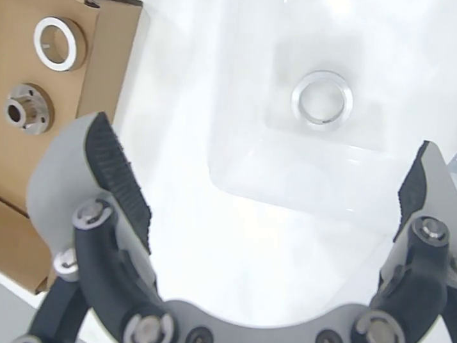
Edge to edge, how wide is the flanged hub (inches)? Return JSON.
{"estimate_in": 1.9}
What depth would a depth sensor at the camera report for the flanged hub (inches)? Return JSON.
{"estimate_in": 12.0}
